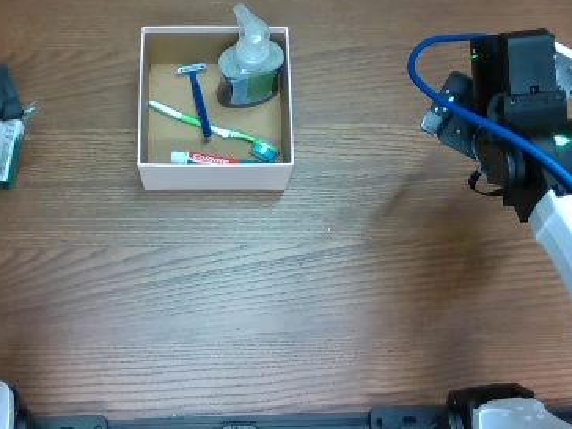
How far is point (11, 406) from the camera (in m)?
0.683
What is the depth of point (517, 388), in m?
0.696
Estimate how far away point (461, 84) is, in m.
0.706
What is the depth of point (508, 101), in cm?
55.8
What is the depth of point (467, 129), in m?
0.691
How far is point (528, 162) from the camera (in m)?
0.509
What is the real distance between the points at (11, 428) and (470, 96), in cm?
53.4
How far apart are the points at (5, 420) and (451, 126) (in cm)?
50.3
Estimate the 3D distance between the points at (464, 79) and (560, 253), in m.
0.253
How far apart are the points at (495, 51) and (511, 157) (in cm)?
10.4
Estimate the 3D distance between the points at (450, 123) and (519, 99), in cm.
13.8
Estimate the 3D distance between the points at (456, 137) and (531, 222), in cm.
18.6
